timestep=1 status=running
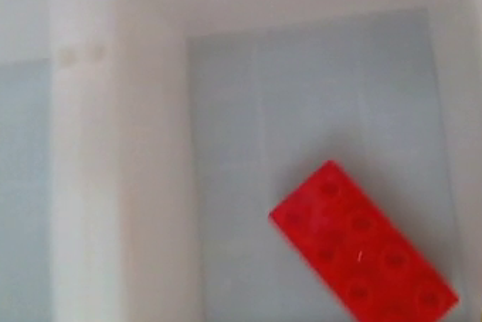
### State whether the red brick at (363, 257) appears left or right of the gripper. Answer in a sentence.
The lateral correction needed for the red brick at (363, 257) is to the right.

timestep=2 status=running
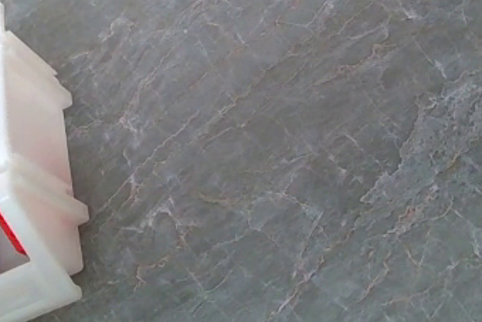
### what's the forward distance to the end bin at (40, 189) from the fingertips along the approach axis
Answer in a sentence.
For the fingertips to be even with the end bin at (40, 189), the arm must advance 17.3 centimetres.

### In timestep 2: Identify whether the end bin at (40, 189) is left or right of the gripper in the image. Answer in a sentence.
The end bin at (40, 189) lies to the gripper's left.

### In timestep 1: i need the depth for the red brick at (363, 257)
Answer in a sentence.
Looking through the camera, the red brick at (363, 257) is about 19.1 centimetres away.

